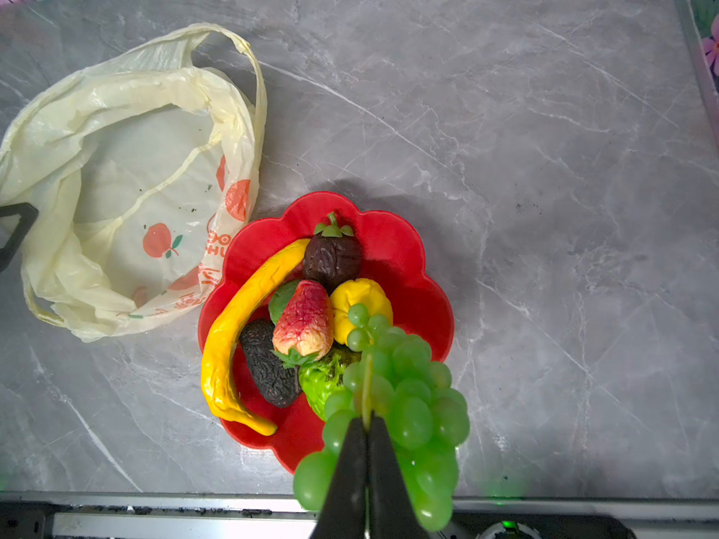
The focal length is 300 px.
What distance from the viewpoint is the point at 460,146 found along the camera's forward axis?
34.9 cm

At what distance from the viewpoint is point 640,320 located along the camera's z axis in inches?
11.66

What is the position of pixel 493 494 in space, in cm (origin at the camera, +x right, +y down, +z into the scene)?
(12.9, 20.2, 29.6)

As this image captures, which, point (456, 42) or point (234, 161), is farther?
point (456, 42)

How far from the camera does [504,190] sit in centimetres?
33.4

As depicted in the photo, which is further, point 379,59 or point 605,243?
point 379,59

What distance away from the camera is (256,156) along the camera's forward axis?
0.325m

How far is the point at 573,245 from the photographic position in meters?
0.315

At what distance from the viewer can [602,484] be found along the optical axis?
0.283 metres

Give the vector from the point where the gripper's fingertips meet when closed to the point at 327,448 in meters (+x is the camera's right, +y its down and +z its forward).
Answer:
(-0.009, -0.004, -0.015)

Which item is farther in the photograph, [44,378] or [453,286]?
[44,378]

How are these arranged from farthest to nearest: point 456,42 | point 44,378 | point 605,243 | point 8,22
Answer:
point 8,22
point 44,378
point 456,42
point 605,243

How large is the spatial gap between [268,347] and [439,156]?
0.273 metres

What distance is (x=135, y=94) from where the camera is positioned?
1.003ft

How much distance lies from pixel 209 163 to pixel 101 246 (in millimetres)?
183

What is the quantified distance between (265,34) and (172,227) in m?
0.282

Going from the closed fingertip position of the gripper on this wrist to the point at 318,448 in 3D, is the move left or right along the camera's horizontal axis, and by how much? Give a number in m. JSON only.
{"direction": "left", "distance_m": 0.040}

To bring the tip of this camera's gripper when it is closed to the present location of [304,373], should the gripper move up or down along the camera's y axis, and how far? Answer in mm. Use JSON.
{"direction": "down", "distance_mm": 35}

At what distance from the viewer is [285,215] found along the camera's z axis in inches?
12.61

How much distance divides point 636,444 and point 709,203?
0.232m

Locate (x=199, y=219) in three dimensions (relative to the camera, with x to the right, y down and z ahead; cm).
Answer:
(-20.9, -6.1, 39.2)

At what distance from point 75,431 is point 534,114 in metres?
0.659

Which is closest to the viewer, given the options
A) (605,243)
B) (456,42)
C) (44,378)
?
(605,243)

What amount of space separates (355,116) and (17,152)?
380 mm

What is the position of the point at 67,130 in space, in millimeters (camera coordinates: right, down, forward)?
(-325, -144, 330)

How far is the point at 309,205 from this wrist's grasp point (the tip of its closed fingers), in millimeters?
259

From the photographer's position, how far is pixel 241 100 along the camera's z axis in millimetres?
299
